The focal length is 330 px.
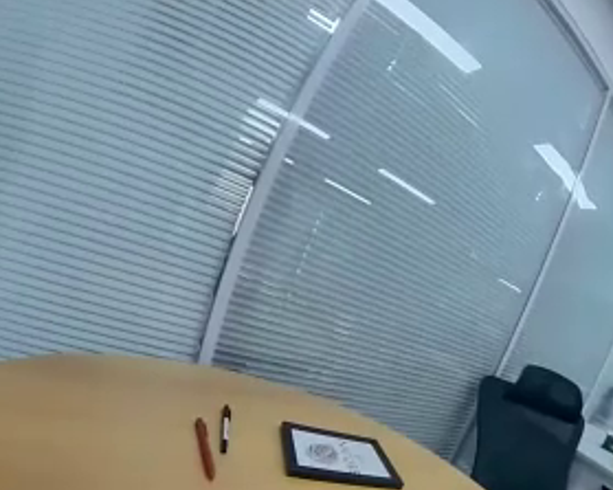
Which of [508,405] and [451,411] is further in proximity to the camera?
[451,411]

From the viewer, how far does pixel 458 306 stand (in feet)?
3.46

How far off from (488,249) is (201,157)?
3.046 feet

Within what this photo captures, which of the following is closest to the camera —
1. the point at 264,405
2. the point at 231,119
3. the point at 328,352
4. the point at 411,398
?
the point at 264,405

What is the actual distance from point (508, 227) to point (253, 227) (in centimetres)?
87.7

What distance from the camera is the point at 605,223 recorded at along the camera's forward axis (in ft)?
4.16

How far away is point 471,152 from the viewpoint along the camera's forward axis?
1009mm

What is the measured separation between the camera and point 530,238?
1.12 metres

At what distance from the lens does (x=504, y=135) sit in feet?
3.41

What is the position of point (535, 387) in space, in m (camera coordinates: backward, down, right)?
(-0.963, 0.506, 0.850)

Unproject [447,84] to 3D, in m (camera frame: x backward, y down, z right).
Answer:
(-0.964, -0.511, 0.391)

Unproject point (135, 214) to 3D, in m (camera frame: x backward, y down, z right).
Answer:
(-0.784, -0.082, -0.387)

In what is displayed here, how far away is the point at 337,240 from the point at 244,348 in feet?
1.24

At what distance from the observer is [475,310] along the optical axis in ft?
3.54

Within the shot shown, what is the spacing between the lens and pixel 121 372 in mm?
596

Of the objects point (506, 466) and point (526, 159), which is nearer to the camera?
point (506, 466)

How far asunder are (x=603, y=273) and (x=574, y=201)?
1.742ft

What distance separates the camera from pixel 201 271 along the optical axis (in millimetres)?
830

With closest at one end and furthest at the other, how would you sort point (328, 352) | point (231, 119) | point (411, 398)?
point (231, 119)
point (328, 352)
point (411, 398)

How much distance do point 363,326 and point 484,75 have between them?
91.0 cm

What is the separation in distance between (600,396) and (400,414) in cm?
176.9

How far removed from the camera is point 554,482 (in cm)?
78.4

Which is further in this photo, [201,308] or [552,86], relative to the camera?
[552,86]
